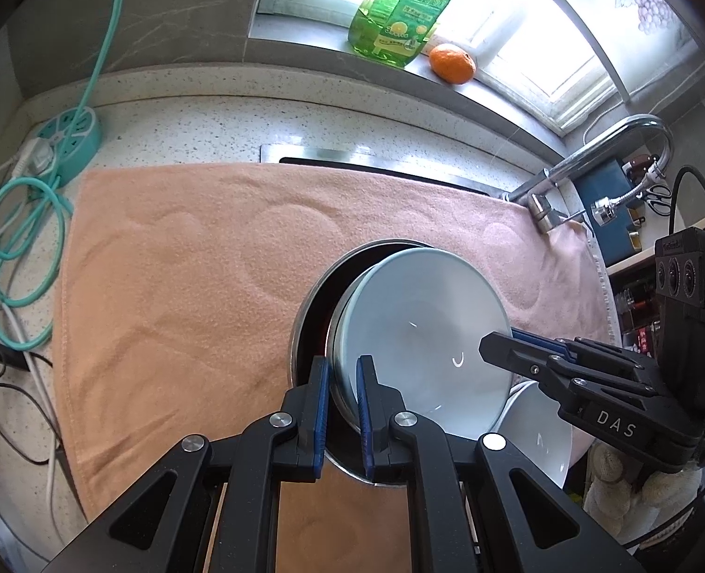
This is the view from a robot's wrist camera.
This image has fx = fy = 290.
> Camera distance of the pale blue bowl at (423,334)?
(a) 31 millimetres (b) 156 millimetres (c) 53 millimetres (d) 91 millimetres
b
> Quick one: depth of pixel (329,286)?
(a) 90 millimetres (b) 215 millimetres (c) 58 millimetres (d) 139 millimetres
d
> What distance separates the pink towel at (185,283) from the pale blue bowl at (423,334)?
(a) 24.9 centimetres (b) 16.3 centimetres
b
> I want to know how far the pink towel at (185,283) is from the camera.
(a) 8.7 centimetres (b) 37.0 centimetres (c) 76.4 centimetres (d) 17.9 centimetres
d
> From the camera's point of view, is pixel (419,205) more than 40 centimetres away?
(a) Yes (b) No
b
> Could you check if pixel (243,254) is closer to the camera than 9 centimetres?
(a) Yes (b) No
b
